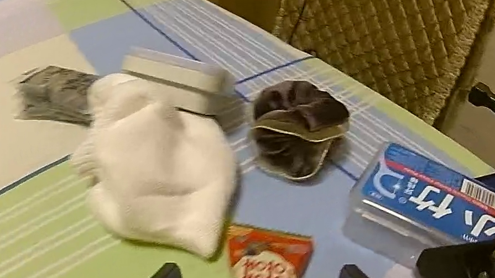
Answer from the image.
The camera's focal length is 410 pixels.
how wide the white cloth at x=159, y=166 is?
About 3.1 inches across.
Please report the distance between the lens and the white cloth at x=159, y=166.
7.5 inches, roughly.
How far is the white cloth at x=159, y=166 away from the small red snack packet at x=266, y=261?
About 2.6 inches.
